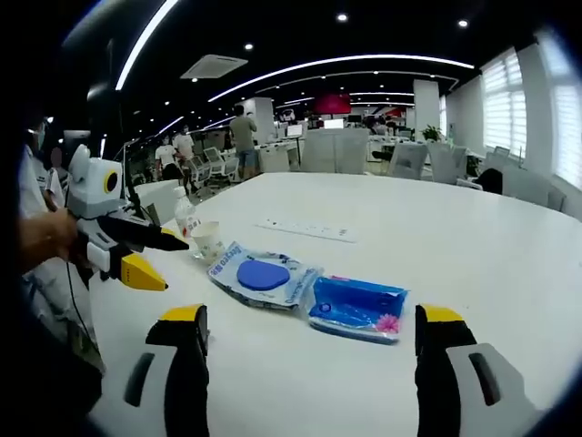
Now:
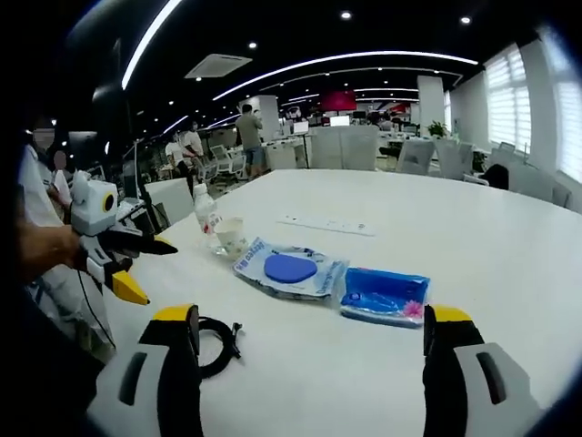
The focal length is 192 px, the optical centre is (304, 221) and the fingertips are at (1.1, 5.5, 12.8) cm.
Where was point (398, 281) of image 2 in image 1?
[371, 293]
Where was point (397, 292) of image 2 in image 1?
[370, 305]
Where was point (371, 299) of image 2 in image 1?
[342, 311]
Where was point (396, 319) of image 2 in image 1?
[368, 333]
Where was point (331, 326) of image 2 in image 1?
[301, 337]
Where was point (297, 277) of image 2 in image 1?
[269, 284]
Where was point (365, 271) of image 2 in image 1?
[336, 281]
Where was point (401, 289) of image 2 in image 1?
[374, 302]
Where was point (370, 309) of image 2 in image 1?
[340, 321]
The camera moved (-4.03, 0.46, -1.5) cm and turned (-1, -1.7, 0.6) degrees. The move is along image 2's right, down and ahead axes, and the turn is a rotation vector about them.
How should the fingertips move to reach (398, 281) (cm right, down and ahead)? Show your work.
In image 1: (371, 293)
Lens distortion: too large to triangulate
Depth by eye: about 25.3 cm
Right of the camera: about 14.0 cm
Down from the camera: about 9.0 cm
Offset = (right, down, depth) - fingertips = (14.0, 9.0, 25.3) - (1.1, 5.5, 12.8) = (12.9, 3.5, 12.5) cm
Between the fingers? no
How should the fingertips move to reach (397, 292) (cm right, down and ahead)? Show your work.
In image 1: (370, 305)
Lens distortion: too large to triangulate
Depth by eye: about 25.6 cm
Right of the camera: about 14.3 cm
Down from the camera: about 10.9 cm
Offset = (right, down, depth) - fingertips = (14.3, 10.9, 25.6) - (1.1, 5.5, 12.8) = (13.2, 5.4, 12.8) cm
Between the fingers? no
